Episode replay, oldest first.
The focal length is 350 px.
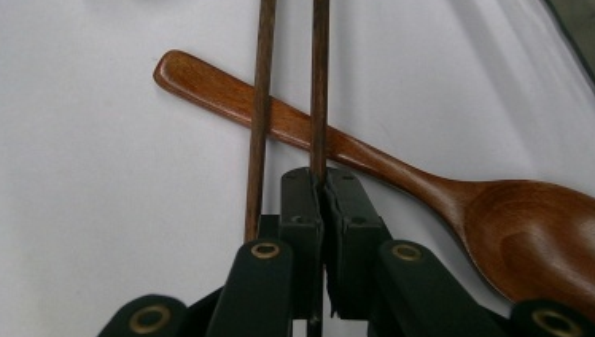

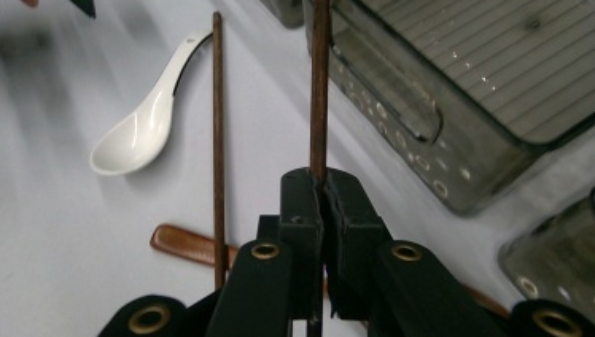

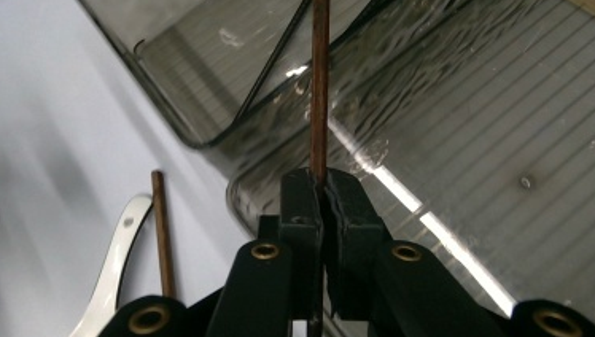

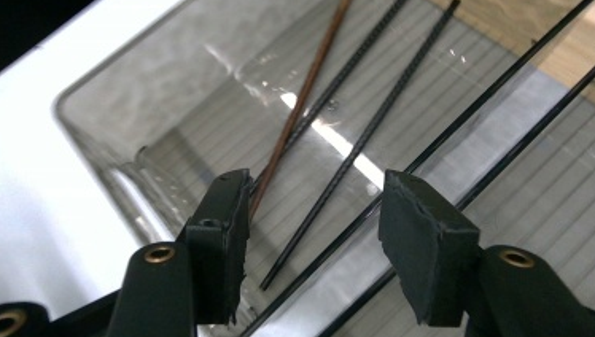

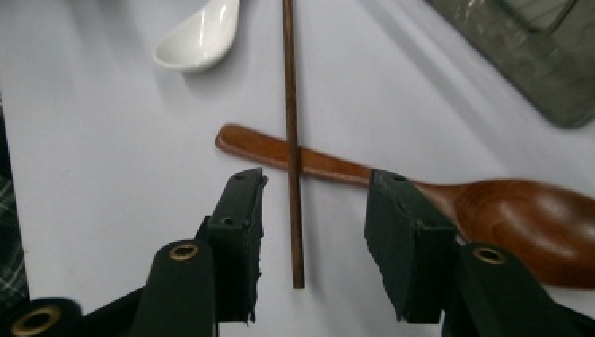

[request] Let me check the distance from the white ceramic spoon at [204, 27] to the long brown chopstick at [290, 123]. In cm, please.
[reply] ~8.7 centimeters
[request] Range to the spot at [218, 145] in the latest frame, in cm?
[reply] ~17.8 centimeters
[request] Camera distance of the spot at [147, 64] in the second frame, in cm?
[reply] ~25.8 centimeters
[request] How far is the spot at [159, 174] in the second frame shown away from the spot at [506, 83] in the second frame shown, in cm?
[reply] ~21.9 centimeters
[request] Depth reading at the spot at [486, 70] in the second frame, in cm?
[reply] ~21.8 centimeters
